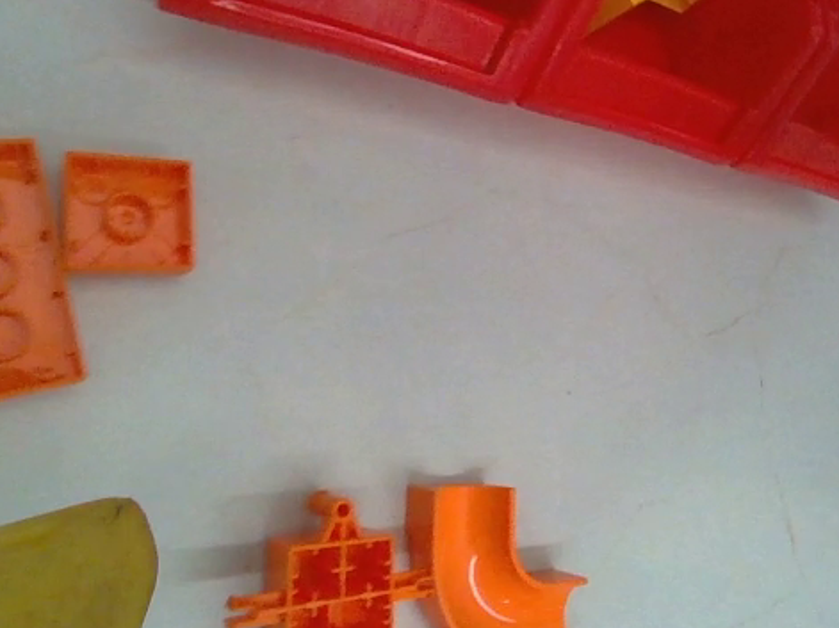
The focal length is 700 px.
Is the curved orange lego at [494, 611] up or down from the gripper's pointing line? down
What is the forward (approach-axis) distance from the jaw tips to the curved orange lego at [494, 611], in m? 0.090 meters
